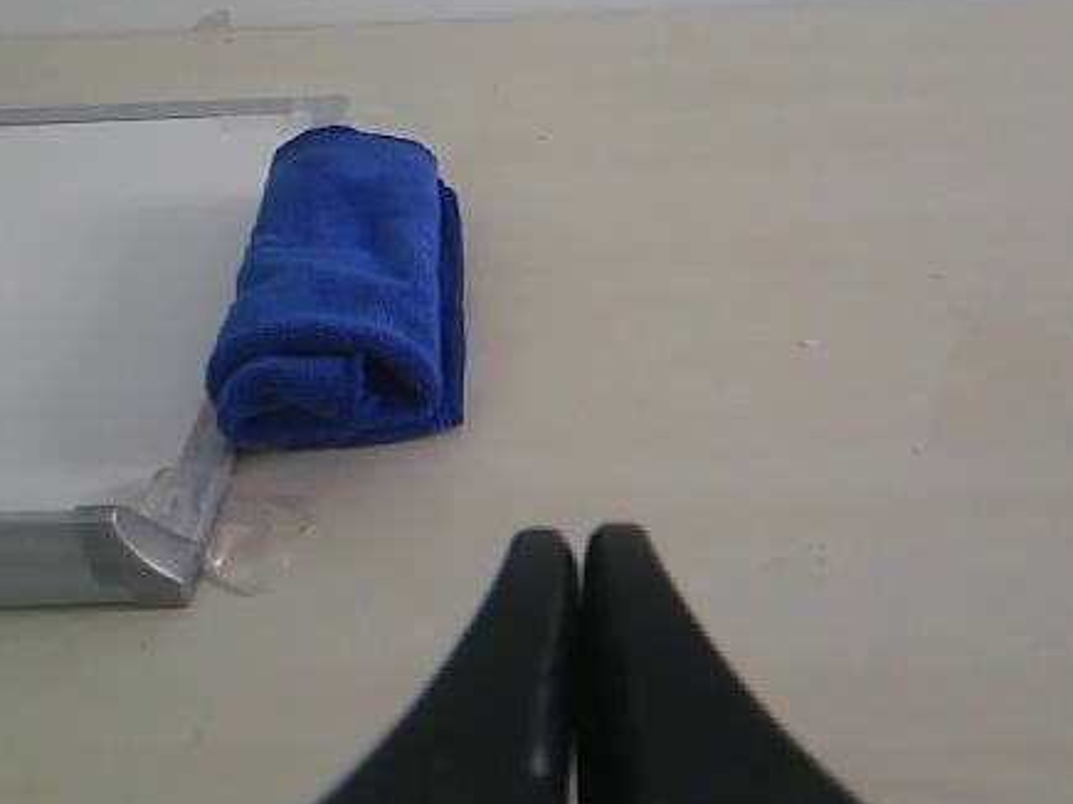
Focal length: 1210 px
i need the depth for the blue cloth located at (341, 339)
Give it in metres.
0.374 metres

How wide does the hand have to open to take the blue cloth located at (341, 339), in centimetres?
8.0 centimetres

